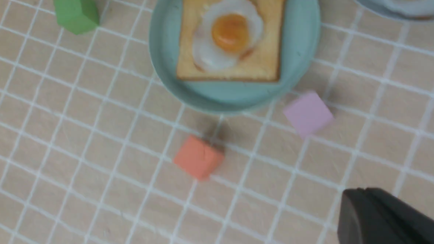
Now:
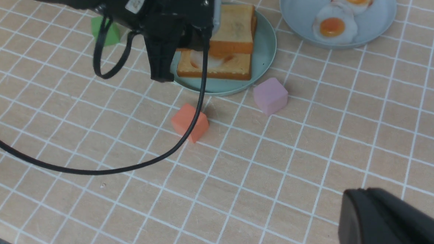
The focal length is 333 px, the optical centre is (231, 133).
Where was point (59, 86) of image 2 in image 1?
[38, 98]
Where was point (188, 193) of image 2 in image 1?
out of view
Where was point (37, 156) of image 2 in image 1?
[31, 193]
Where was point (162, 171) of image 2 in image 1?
[170, 215]
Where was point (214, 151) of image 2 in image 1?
[233, 191]
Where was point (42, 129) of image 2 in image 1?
[29, 158]
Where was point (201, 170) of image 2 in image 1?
[217, 215]
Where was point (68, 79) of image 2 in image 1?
[46, 87]
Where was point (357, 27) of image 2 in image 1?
out of view
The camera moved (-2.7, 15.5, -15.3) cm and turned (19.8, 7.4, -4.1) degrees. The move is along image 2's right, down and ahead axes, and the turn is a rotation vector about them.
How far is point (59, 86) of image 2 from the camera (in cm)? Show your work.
Same point in image 1: (38, 98)
Lens distortion: small
Without the rotation = (38, 98) rotated by (-19.8, -7.4, 4.1) degrees = (-30, 200)
Shift in y = 200 - 86 = 114 px
Pixels from centre = 200 - 133 = 67 px
Depth = (focal length * move down - pixels from centre * move ahead) / shift = (333 * 15.5 - 67 * (-15.3)) / 114 = (5161.5 - (-1025.1)) / 114 = 6186.6 / 114 = 54.3 cm
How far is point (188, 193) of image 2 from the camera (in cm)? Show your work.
Same point in image 1: out of view, so can't triangulate
Depth ~ 44.4 cm
